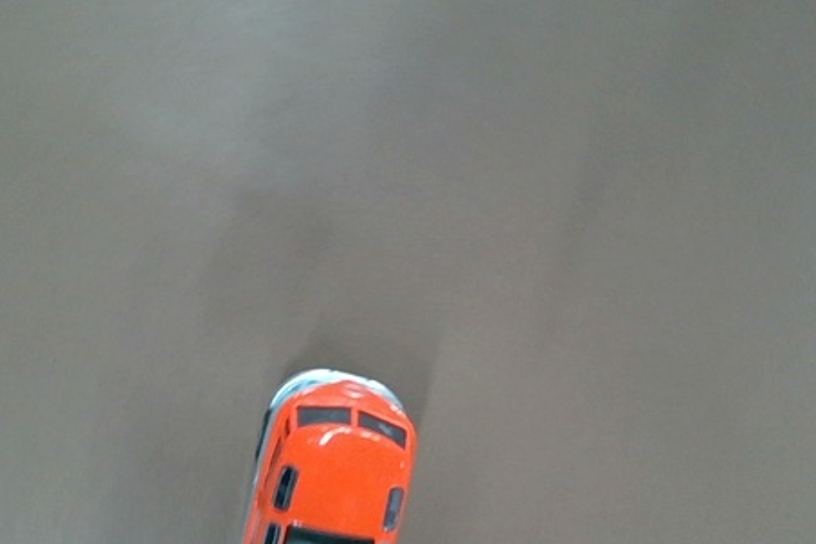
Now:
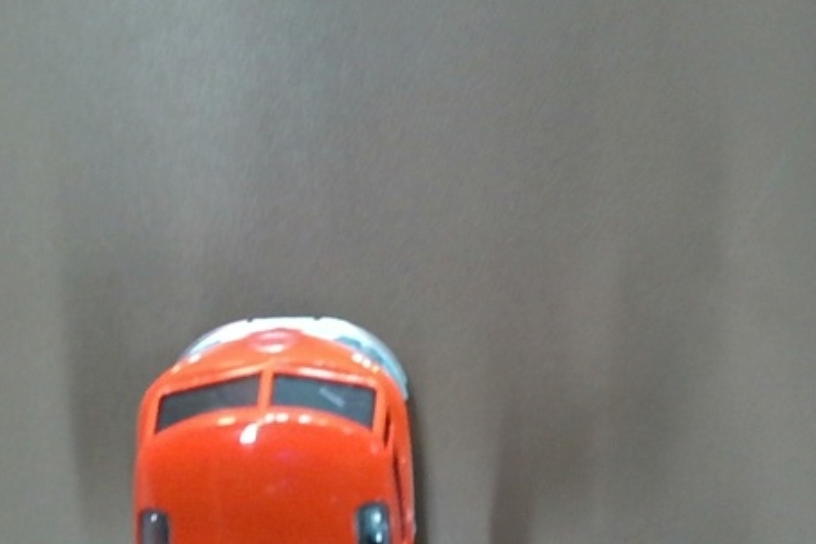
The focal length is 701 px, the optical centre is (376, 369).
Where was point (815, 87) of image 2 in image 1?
out of view
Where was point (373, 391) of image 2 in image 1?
moved
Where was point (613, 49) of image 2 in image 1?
out of view
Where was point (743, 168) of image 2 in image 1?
out of view
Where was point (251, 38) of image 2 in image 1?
out of view
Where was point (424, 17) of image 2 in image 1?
out of view
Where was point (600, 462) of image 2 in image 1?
out of view
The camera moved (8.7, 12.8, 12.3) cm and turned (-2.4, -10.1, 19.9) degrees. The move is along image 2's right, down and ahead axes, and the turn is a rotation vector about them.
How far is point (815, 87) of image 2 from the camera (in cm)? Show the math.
Same point in image 1: out of view, so can't triangulate
Depth by eye ≈ 15.0 cm
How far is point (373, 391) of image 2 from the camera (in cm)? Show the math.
Same point in image 1: it moved, so can't triangulate
Depth by eye ≈ 12.2 cm
